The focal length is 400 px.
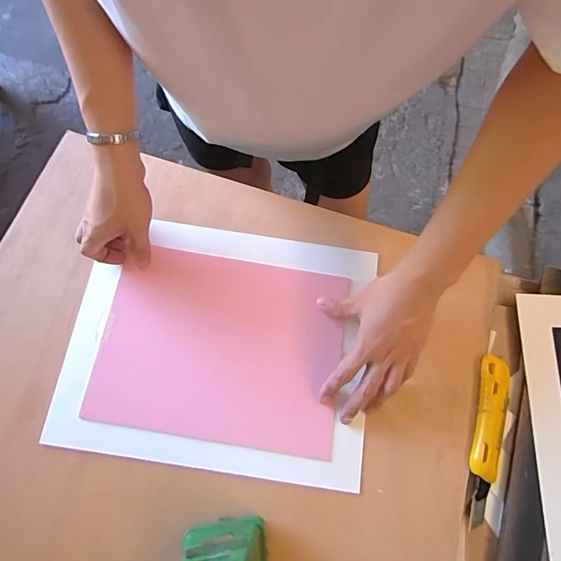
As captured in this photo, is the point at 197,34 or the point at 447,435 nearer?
the point at 197,34

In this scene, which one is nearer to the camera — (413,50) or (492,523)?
(413,50)

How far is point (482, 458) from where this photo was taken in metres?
0.449

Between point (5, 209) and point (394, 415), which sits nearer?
point (394, 415)

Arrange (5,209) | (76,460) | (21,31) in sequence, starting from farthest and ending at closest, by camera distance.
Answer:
(21,31) → (5,209) → (76,460)

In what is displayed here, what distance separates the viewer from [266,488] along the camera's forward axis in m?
0.450

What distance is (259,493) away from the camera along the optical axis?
44.9 centimetres

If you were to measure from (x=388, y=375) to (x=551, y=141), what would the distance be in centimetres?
26.4

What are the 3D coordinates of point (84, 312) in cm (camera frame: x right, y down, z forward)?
(-22.9, 3.5, 47.9)

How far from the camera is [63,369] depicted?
467 mm

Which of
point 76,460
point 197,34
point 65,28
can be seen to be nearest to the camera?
point 197,34

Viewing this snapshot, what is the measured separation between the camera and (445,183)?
4.490ft

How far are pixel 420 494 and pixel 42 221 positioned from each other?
54.0cm

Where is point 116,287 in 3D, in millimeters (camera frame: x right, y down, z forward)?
(-194, 7, 483)

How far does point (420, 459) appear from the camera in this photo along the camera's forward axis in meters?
0.454

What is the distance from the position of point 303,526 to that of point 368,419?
0.126 meters

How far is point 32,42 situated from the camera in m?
1.464

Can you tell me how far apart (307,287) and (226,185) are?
170mm

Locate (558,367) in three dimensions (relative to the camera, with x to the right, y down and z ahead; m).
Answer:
(0.324, 0.099, 0.476)

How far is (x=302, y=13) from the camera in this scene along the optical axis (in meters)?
0.260

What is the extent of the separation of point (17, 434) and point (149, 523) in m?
0.169

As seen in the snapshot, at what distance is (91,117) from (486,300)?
0.479 metres

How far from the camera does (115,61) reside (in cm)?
35.1
